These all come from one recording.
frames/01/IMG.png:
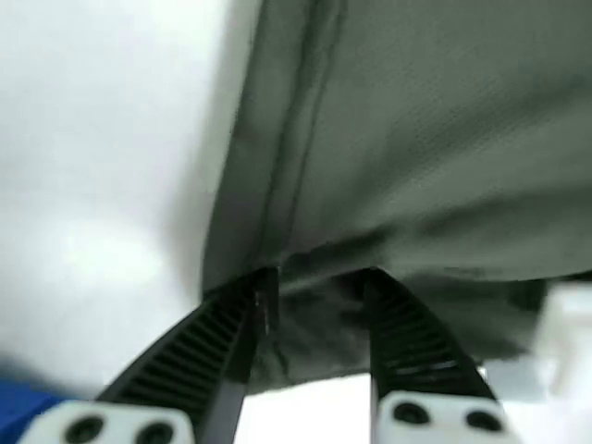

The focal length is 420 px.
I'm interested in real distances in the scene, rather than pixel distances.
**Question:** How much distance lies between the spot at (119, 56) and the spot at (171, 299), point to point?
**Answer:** Approx. 8.6 cm.

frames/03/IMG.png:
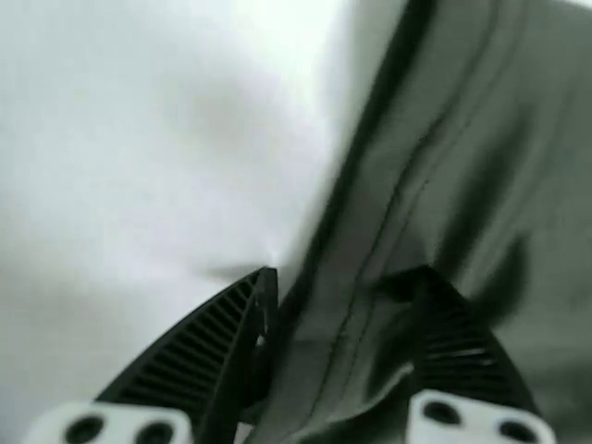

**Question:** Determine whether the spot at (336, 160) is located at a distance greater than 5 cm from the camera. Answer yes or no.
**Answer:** Yes.

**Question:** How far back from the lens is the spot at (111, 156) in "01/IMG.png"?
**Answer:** Approx. 13.8 cm.

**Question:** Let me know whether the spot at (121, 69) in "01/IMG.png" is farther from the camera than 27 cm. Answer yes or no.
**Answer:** No.

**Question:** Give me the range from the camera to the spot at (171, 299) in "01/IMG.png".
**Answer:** Approx. 16.0 cm.

